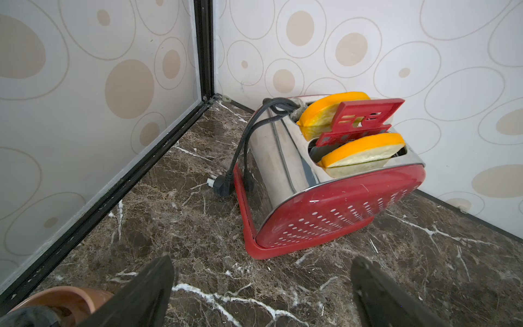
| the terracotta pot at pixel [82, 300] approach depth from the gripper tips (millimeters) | 45 |
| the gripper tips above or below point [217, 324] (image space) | above |
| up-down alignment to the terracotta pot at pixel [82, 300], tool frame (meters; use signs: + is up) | -0.115 |
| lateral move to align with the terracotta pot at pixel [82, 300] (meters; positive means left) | 0.182 |
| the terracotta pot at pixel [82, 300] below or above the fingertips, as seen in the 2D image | below |
